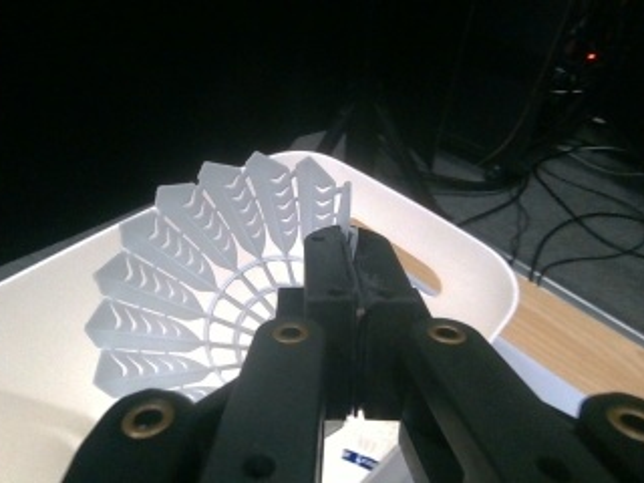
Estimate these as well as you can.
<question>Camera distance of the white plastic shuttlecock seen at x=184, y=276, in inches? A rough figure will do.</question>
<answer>6 in</answer>
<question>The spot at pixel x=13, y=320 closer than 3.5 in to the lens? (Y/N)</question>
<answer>N</answer>
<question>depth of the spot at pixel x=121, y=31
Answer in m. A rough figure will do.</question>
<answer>0.95 m</answer>
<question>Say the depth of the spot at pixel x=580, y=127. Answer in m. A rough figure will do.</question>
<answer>1.90 m</answer>
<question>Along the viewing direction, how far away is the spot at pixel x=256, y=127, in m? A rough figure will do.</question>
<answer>1.35 m</answer>
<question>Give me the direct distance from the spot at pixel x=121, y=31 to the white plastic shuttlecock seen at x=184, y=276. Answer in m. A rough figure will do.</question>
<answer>1.01 m</answer>
